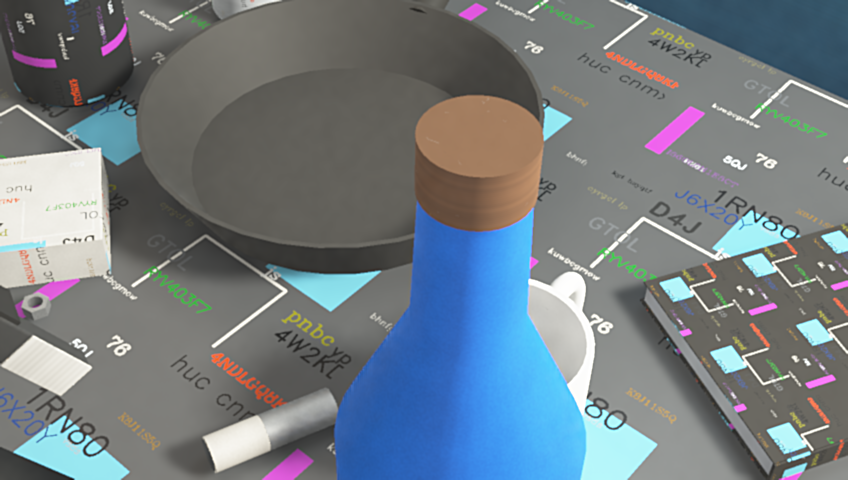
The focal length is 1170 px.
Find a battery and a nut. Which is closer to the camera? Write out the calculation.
Battery: pixel (270, 429), depth ~ 56.0 cm
Nut: pixel (33, 302), depth ~ 63.4 cm
Depths: 56.0 < 63.4
Closer to the camera: battery
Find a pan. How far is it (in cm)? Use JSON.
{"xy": [316, 123], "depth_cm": 74.6}
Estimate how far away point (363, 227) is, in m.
0.68
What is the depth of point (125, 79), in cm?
76.8
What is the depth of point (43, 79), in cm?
73.7
